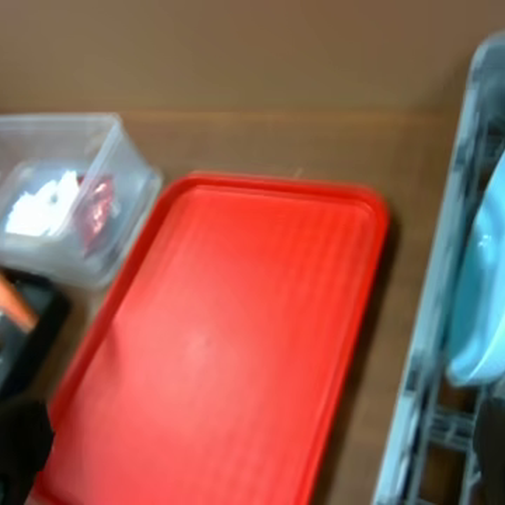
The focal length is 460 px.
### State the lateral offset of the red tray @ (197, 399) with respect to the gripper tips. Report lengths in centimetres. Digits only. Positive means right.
-6.4

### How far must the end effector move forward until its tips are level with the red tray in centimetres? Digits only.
27.9

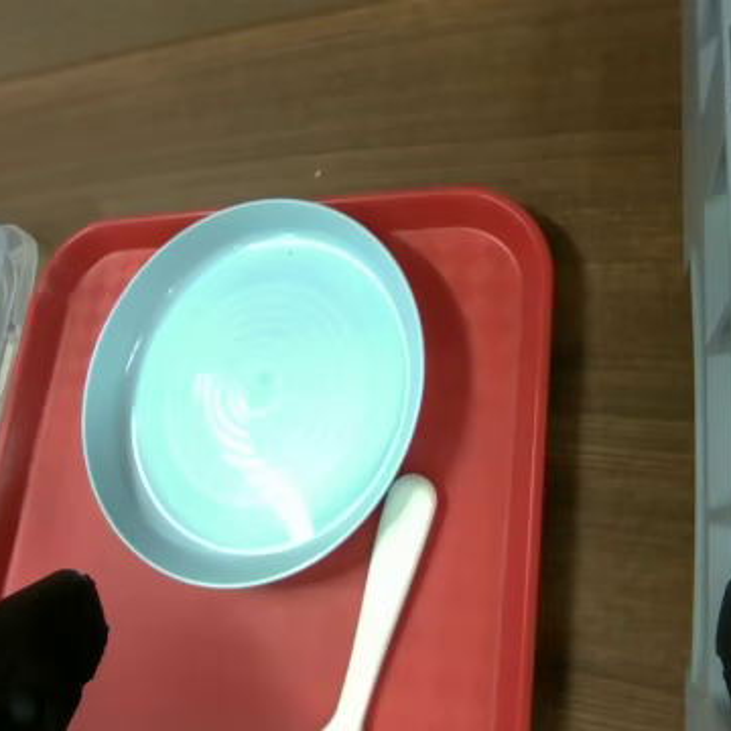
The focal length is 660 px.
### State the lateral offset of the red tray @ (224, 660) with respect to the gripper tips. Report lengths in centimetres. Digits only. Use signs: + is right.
-8.3

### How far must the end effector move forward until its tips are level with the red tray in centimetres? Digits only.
14.1

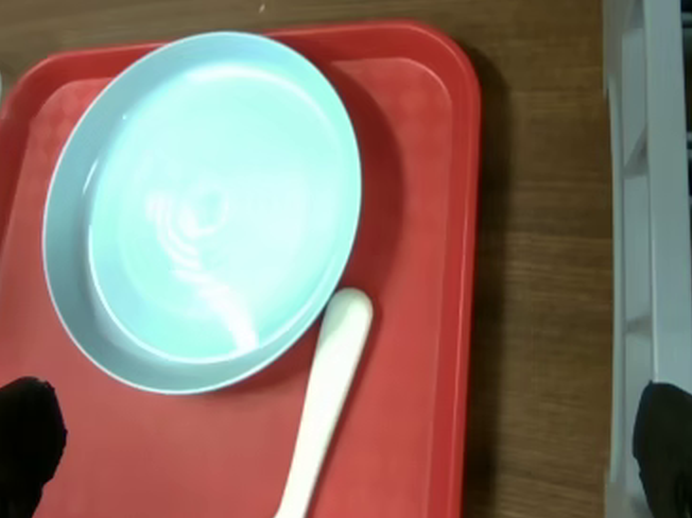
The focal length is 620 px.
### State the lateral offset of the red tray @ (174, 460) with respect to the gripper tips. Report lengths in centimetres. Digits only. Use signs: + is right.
-8.3

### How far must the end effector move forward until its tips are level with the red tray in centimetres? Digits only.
14.2

